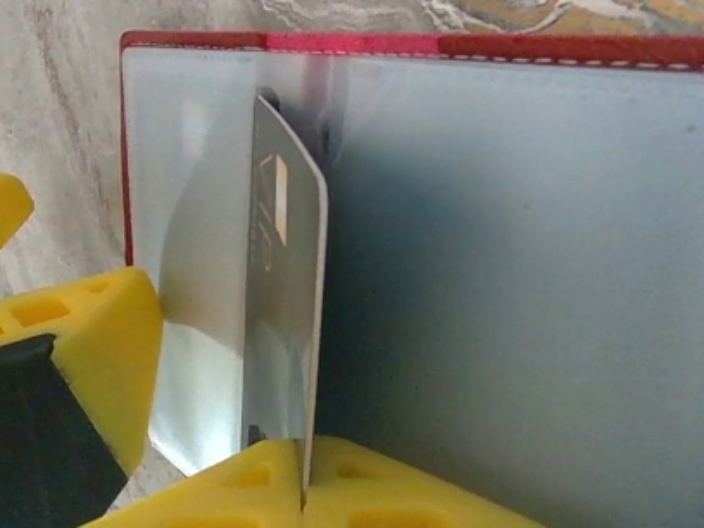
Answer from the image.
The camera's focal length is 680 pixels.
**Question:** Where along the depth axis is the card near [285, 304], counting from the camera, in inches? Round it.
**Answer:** 4 inches.

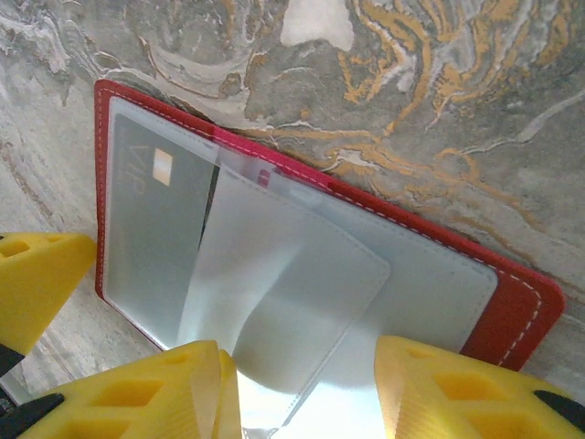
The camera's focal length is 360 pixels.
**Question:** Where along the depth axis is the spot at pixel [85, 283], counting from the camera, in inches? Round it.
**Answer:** 8 inches.

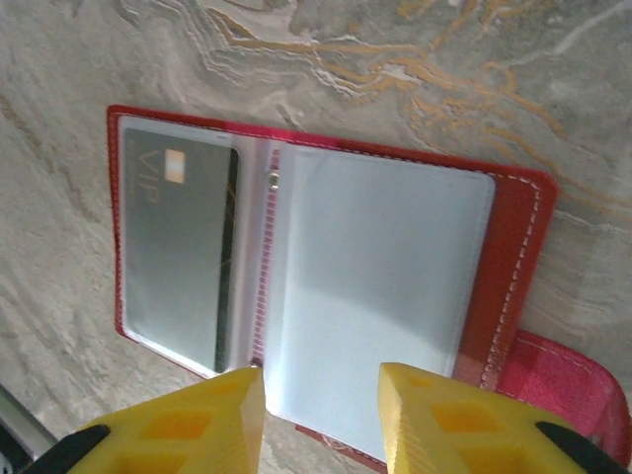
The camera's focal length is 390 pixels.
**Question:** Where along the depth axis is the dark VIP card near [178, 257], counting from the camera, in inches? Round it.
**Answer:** 6 inches.

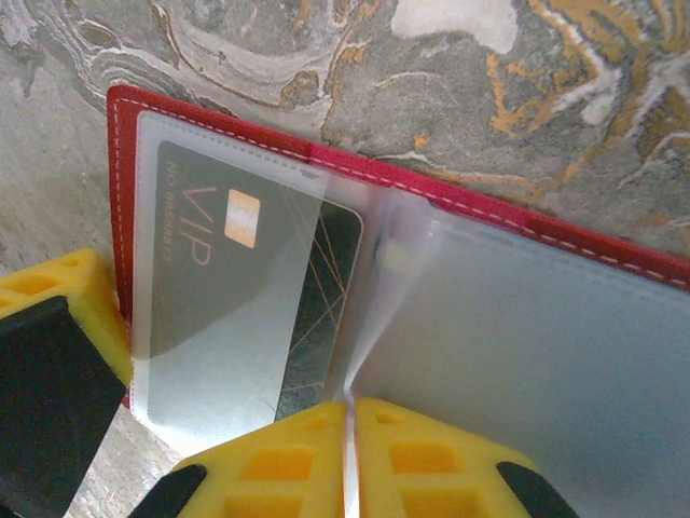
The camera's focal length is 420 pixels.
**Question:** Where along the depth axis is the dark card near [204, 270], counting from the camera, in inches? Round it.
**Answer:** 4 inches.

